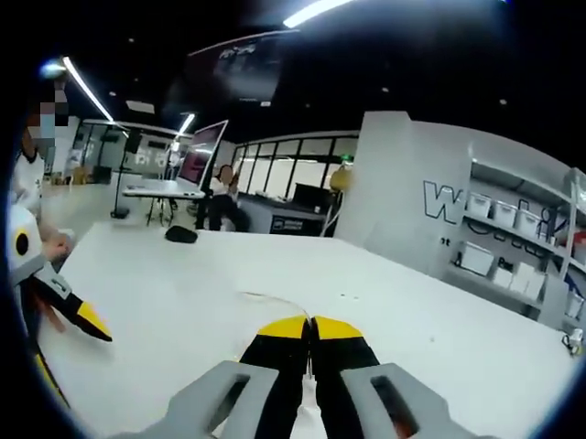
- How far back from the lens is the spot at 250,215?
(A) 2.49m (B) 3.97m (C) 1.57m
- (A)
- How far back from the lens is the spot at 206,347?
(A) 0.18m (B) 0.11m
- (A)
- How far back from the lens is the spot at 148,162?
(A) 3.82m (B) 5.82m
- (A)
- How far back from the lens is the spot at 395,164?
(A) 4.30m (B) 2.40m
- (B)
- How far back from the lens is the spot at 164,133?
(A) 2.00m (B) 3.95m (C) 2.81m (D) 5.54m
- (B)
- How far back from the lens is the spot at 165,139?
(A) 2.49m (B) 4.03m
- (B)
- does the spot at 253,278 exceed 0.81m in distance from the camera
(A) No (B) Yes
- (A)
- If you stretched a string from the spot at 164,133 straight to the spot at 395,164, how long would it be?
(A) 10.73m (B) 5.73m (C) 3.06m
- (B)
